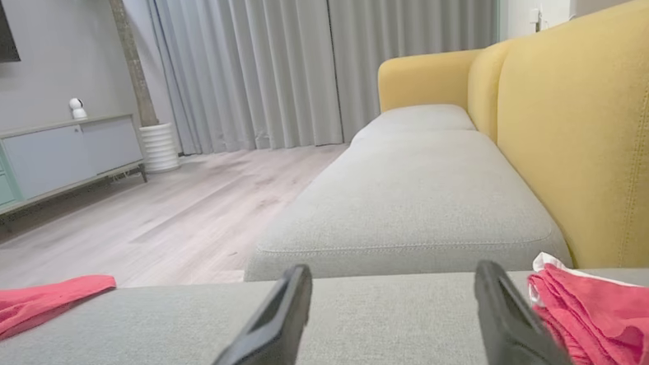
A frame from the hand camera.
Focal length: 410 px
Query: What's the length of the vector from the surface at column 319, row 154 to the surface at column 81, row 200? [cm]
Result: 169.1
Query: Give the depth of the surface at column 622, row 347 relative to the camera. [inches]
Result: 8.1
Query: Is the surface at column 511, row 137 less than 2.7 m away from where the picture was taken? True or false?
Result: True.
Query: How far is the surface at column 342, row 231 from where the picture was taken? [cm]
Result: 70.5
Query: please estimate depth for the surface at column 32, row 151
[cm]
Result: 241.0
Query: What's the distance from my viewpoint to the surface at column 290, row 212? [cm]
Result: 82.6
